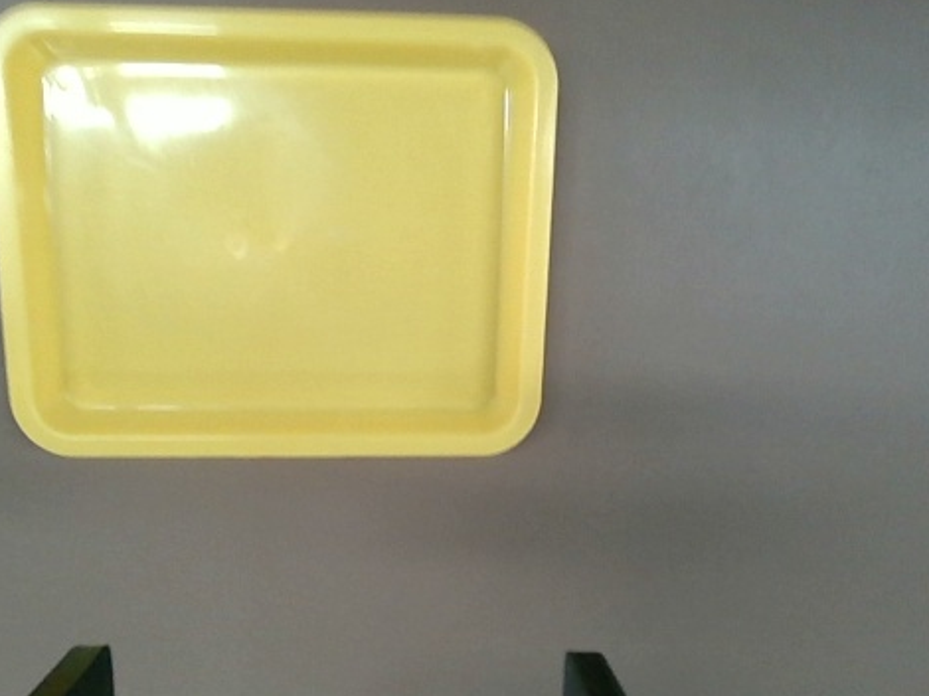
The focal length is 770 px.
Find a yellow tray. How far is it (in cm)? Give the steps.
Location: (269, 216)
Edge pixels: (268, 12), (268, 453)
Apparent span = 453 − 12 = 441 px
Actual span ≈ 27.0 cm
Distance = focal length × actual span / apparent span = 770 × 27.0 / 441 = 47.1 cm
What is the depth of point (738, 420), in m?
0.54
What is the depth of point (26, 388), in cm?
48.1
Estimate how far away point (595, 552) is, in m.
0.55
